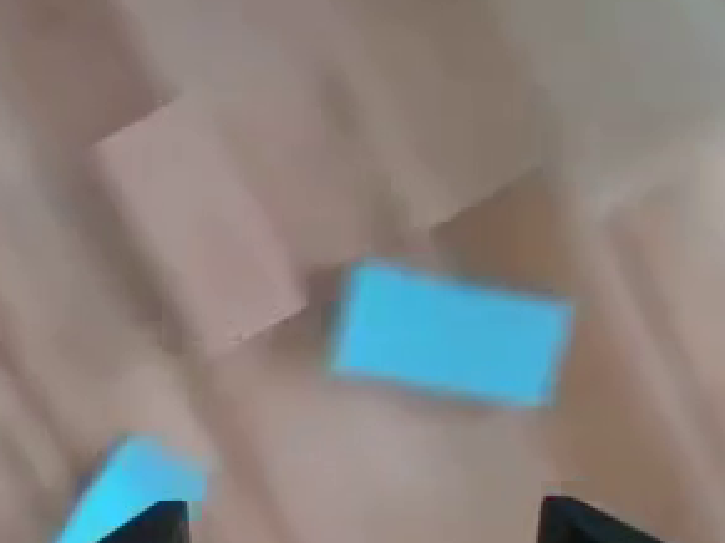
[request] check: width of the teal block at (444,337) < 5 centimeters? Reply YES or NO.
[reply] YES.
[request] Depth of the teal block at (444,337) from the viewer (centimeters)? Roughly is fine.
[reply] 23
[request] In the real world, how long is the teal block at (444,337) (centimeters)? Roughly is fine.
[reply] 6
